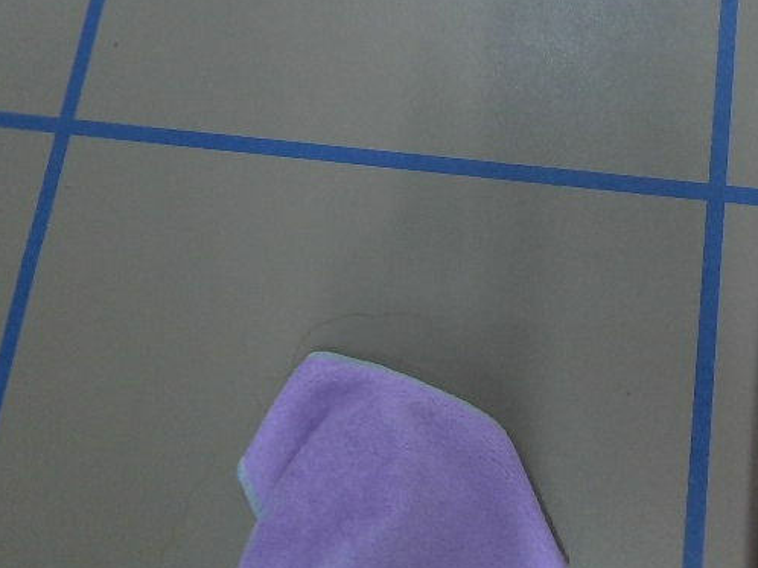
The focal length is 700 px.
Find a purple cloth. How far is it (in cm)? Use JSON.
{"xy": [375, 475], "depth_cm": 33.9}
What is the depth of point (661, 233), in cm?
39.8
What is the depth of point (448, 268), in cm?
40.3
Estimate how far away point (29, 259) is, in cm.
42.3
